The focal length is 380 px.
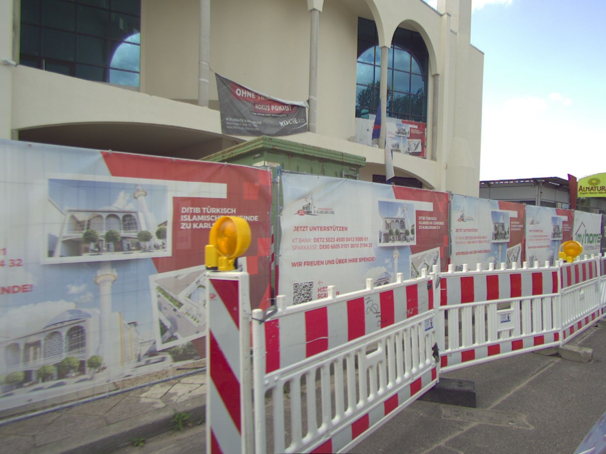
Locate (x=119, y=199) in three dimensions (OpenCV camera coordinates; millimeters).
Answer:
(-1417, -205, 2972)

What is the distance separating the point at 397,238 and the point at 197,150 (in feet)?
37.1

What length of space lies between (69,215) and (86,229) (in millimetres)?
153

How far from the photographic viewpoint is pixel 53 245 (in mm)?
2734

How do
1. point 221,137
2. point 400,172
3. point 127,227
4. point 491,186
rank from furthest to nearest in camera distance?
point 491,186 → point 400,172 → point 221,137 → point 127,227

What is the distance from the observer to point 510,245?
7.61m

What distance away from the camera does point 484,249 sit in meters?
6.85

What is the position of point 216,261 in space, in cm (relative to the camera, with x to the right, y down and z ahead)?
(-78, 31, 348)

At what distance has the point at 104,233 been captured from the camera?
9.55 feet

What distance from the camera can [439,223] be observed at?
19.1ft

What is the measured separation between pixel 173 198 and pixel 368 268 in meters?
2.54

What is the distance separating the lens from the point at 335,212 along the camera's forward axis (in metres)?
4.37

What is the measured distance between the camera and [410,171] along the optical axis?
17.8 m

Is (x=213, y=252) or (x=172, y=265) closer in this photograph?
(x=172, y=265)

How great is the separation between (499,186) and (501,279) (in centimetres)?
2691

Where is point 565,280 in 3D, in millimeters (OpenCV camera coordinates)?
(3282, 648, 4565)

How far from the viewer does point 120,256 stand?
295 centimetres

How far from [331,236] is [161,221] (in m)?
1.91

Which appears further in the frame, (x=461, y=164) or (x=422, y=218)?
(x=461, y=164)

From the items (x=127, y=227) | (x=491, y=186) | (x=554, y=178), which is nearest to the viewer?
(x=127, y=227)

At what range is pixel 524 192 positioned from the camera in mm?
29315

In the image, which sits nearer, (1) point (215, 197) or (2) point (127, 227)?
(2) point (127, 227)

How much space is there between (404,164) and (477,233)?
36.2 feet
